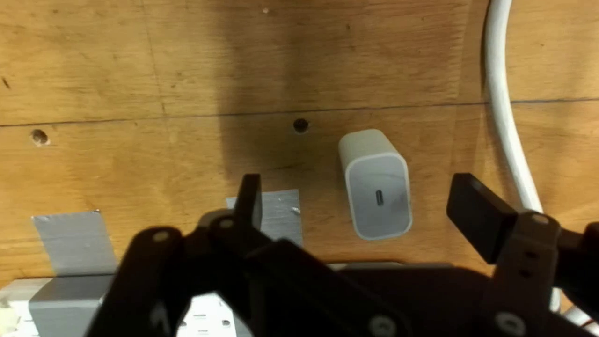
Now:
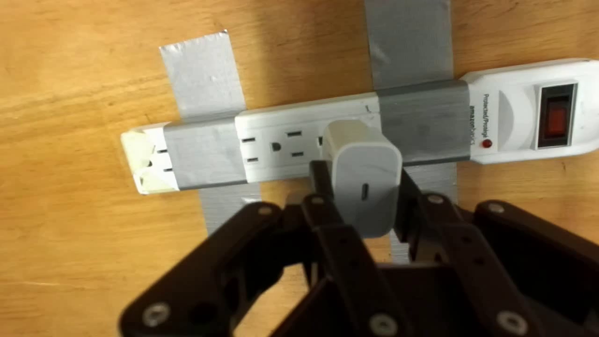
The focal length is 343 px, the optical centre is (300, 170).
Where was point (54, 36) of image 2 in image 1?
out of view
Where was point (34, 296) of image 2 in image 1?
out of view
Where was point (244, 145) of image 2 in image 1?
hidden
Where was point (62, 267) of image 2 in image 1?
out of view
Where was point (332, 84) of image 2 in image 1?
hidden
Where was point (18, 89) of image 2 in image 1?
out of view
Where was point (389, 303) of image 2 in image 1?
on the gripper
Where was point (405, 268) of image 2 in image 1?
on the gripper
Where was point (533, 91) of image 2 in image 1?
hidden
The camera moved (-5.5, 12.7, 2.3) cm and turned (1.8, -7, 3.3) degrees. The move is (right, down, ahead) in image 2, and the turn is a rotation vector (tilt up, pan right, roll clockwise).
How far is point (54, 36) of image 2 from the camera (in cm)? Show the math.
In image 1: out of view, so can't triangulate
Depth by eye ≈ 23.1 cm
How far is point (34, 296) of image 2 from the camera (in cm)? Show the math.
In image 1: out of view, so can't triangulate
Depth by eye ≈ 30.2 cm
